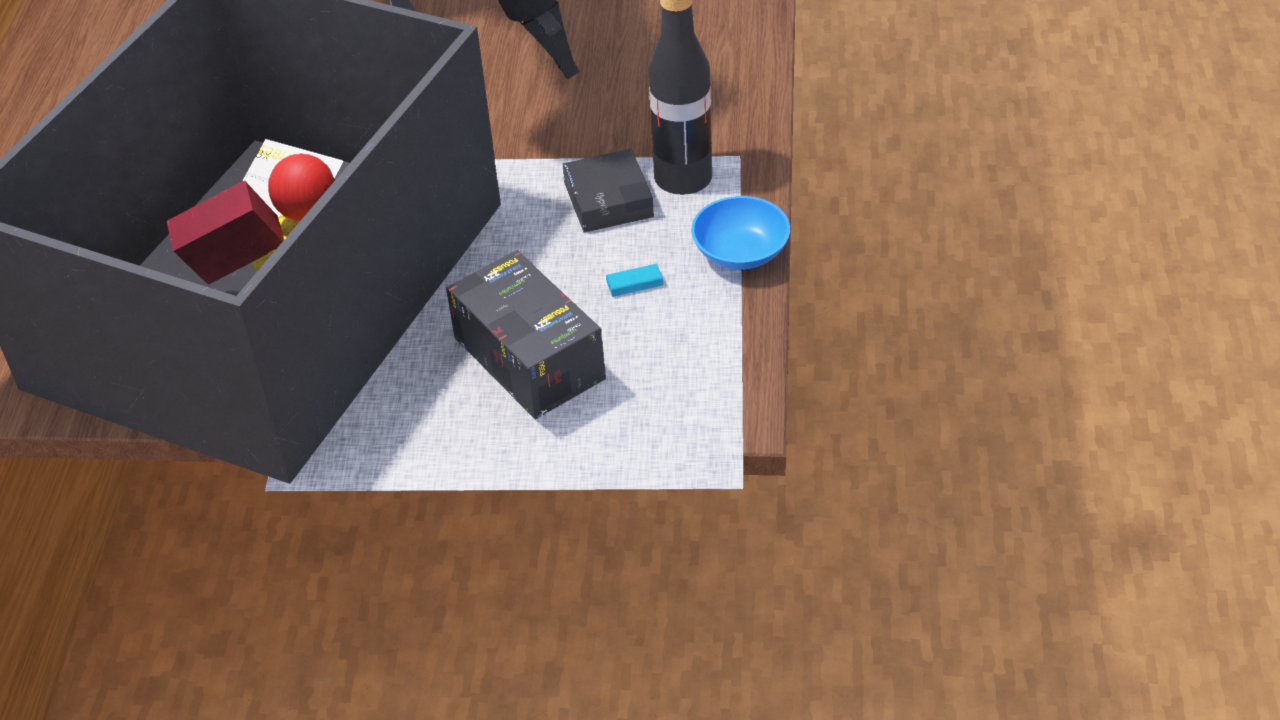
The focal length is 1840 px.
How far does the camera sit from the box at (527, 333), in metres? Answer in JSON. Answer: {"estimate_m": 1.64}
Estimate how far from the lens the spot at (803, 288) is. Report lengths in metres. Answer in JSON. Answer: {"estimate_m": 2.72}
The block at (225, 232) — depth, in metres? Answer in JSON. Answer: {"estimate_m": 1.68}
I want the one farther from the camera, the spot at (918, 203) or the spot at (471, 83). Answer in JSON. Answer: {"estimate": "spot at (918, 203)"}
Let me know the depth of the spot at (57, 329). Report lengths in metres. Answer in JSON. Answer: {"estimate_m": 1.61}
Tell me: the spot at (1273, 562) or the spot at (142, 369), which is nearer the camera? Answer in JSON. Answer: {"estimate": "spot at (142, 369)"}
